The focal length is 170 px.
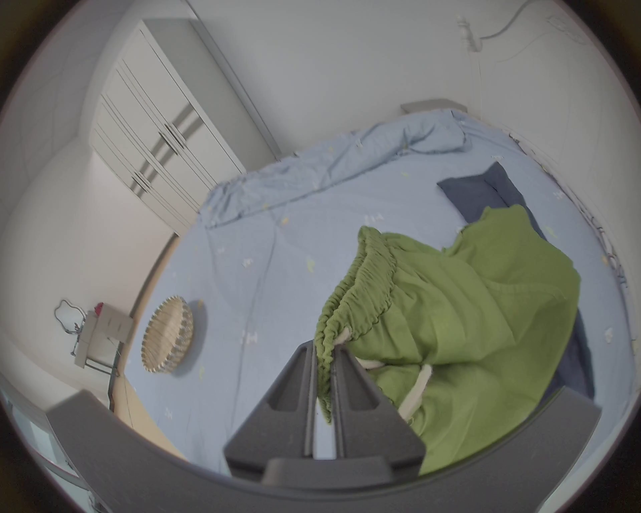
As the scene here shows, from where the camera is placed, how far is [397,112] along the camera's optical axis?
3.478 feet

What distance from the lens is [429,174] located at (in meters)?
0.45

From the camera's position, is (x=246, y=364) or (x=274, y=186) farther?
(x=274, y=186)

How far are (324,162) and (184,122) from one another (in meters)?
1.11

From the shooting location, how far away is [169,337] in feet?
1.56

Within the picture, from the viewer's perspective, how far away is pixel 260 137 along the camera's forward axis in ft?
4.33

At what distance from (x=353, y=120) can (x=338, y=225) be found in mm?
1272

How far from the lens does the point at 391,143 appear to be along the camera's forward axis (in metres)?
0.54

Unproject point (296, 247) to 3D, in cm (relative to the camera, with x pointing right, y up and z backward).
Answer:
(-6.5, 2.6, -48.6)

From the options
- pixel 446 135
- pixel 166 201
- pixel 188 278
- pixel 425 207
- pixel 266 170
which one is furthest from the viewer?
pixel 166 201

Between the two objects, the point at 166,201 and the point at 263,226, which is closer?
the point at 263,226

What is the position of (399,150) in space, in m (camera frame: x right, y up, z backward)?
(0.300, 0.399, -0.554)

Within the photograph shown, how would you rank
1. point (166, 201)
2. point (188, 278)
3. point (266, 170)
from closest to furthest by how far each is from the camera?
1. point (188, 278)
2. point (266, 170)
3. point (166, 201)

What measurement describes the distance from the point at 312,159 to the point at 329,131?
896mm

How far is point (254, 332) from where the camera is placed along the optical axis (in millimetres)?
376

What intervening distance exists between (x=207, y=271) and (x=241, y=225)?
243 mm

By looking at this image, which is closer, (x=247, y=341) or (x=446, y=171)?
(x=247, y=341)

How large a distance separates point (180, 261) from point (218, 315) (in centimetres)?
64.8

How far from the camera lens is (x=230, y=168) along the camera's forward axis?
1139 mm

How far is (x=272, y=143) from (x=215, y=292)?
4.866 feet

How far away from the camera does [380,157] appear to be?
556mm

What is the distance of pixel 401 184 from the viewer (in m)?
0.47

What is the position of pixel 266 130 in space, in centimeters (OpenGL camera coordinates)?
(-48.1, 113.5, -131.0)
